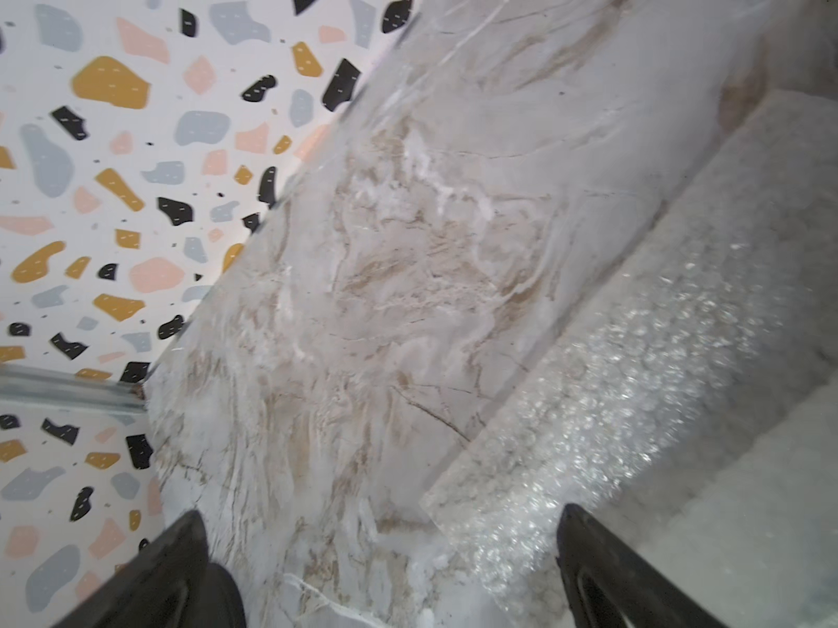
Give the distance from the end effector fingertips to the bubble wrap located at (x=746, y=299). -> 22.8cm
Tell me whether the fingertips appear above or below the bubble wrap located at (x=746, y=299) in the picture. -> below
